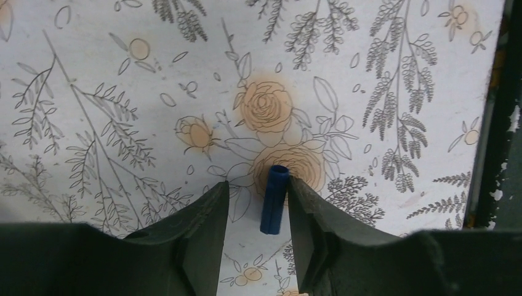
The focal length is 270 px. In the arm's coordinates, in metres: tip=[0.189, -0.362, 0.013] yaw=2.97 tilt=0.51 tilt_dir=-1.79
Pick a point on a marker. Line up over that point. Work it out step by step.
Marker: pixel (277, 172)
Where the gripper would land: (258, 182)
Offset right in the picture ~ 0.011 m
Offset up in the picture ~ 0.009 m
Picture right, in the arm's axes = (cos(yaw), sin(yaw)) = (cos(2.97), sin(2.97)) = (-0.985, 0.171)
Picture up, in the arm's axes = (-sin(yaw), cos(yaw)) = (-0.171, -0.985)
Move = offset right * picture right + offset up * picture up = 0.011 * (-0.985, 0.171) + 0.009 * (-0.171, -0.985) = (-0.012, -0.007) m
Goal = tip + move = (0.189, -0.362) + (-0.012, -0.007) = (0.177, -0.369) m
Length of the move = sqrt((-0.012)**2 + (-0.007)**2) = 0.014 m
Lined up before the move (within 0.02 m)? 0.014 < 0.02, so yes
